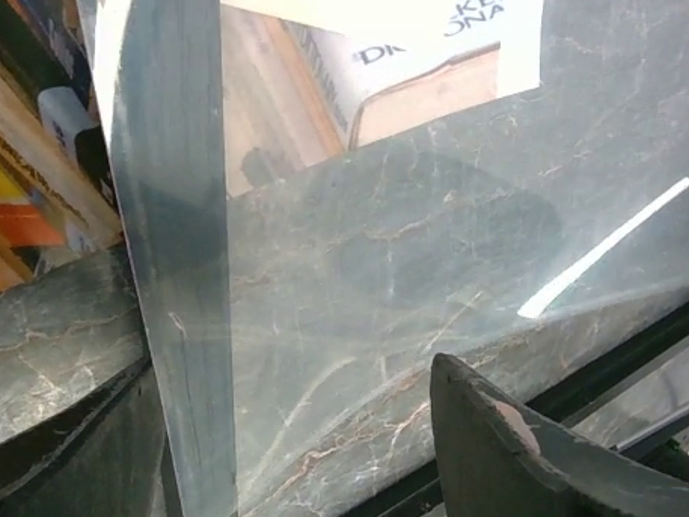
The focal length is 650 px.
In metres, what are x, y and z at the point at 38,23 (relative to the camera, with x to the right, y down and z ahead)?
(-0.053, -0.040, 0.110)

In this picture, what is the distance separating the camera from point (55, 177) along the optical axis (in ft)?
0.406

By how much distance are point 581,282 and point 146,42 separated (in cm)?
23.9

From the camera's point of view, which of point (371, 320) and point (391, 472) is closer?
point (371, 320)

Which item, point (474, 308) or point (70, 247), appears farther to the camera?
point (474, 308)

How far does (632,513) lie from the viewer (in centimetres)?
6.2

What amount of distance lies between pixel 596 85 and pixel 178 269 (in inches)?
6.38

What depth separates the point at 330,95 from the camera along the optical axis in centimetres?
15.9

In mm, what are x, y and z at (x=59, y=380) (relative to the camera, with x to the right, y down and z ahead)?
(-67, 29, 149)

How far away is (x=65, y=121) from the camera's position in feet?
0.395

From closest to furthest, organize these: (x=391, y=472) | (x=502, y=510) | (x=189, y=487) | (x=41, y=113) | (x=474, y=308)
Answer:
(x=502, y=510) → (x=41, y=113) → (x=189, y=487) → (x=474, y=308) → (x=391, y=472)

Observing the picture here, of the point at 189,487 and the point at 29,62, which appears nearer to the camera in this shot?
the point at 29,62

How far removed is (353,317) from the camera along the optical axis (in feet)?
0.680

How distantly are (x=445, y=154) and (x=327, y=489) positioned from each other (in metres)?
0.139

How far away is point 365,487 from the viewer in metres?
0.272

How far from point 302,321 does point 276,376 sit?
0.064 feet

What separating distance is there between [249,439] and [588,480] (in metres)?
0.142

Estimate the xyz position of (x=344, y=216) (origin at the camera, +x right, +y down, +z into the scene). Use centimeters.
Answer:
(0.0, -1.2, 18.2)

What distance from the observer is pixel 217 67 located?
0.442 feet

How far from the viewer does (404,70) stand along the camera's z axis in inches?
6.73

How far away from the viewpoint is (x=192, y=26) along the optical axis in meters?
0.127

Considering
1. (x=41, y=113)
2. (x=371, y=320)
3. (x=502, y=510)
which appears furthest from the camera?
(x=371, y=320)

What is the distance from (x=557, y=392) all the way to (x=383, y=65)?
244mm
